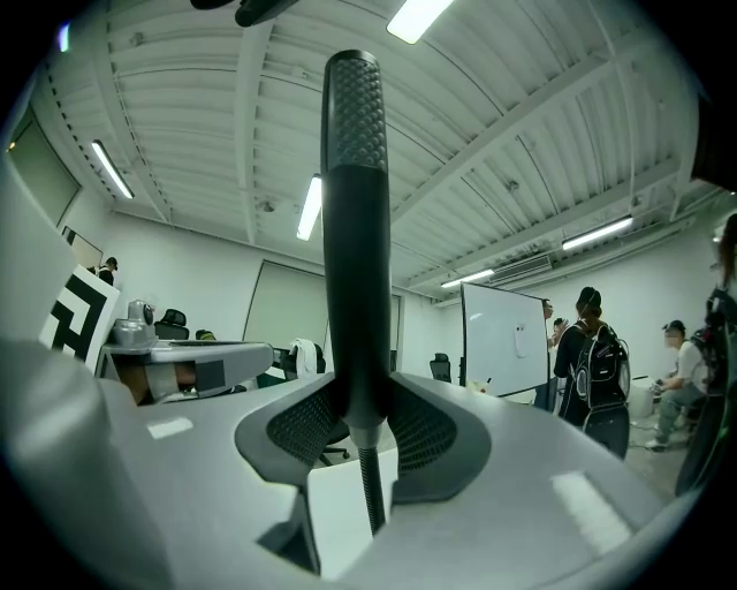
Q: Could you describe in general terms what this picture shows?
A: The picture shows a wide-angle view of an indoor workspace with strip lights on a white ceiling, office chairs, a freestanding board and several people, seen past a black textured part in the centre.
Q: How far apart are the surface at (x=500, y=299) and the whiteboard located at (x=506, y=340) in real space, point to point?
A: around 1.1 feet
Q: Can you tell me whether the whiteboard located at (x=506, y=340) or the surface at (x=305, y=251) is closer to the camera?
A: the whiteboard located at (x=506, y=340)
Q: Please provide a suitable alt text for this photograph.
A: A fisheye view of a white room with several people on the right and a dark, upright device part in the foreground.
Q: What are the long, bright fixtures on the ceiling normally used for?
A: They are normally used to illuminate the room.
